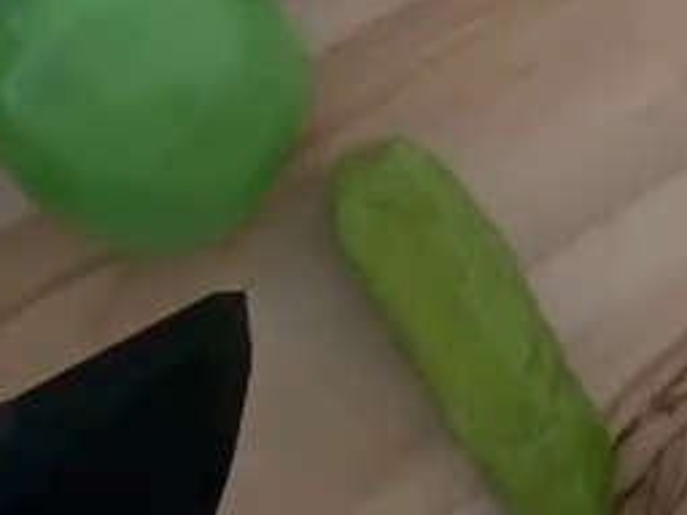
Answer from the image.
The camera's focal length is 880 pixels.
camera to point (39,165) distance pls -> 21.2cm.
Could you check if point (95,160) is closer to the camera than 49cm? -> Yes.
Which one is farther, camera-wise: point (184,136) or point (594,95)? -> Point (594,95).
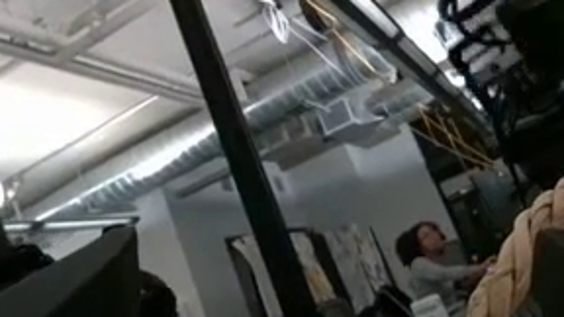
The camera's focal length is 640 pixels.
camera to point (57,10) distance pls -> 366.2cm.
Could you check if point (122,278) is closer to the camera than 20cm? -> Yes.
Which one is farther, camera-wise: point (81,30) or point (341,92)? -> Point (341,92).
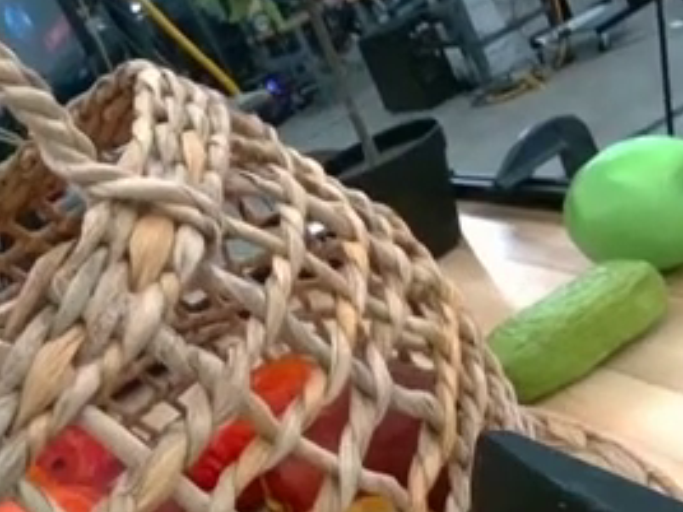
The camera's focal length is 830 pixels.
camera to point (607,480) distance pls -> 9.6cm.
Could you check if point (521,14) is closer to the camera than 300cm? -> No.
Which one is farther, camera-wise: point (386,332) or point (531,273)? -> Point (531,273).
